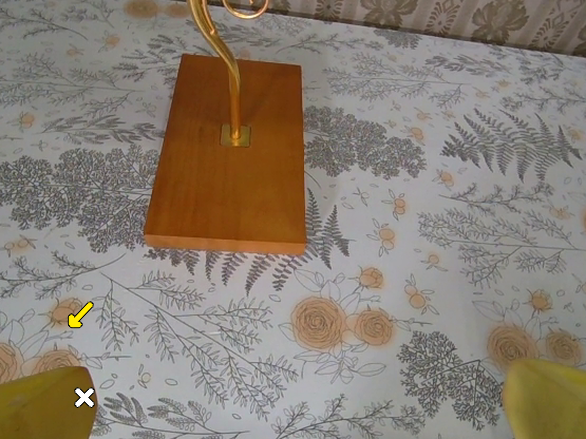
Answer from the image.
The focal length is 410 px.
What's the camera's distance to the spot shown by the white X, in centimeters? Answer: Close to 8.9 cm.
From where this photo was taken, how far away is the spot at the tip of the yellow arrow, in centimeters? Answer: Looks like 27.3 cm.
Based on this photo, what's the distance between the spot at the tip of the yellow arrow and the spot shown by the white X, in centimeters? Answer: The distance is about 21.3 cm.
